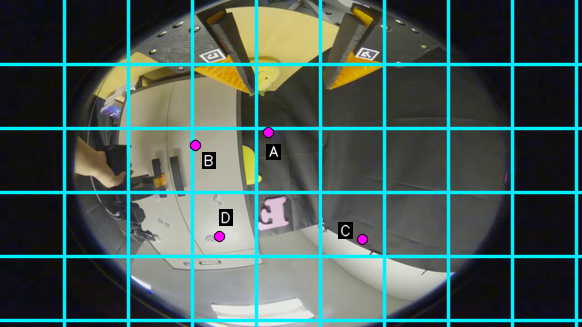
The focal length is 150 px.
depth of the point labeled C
around 91.5 cm
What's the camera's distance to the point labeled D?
around 49.3 cm
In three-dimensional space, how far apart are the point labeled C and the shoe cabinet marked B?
around 130.9 cm
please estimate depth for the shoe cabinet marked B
around 44.4 cm
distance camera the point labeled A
around 113.7 cm
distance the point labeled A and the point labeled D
around 91.4 cm
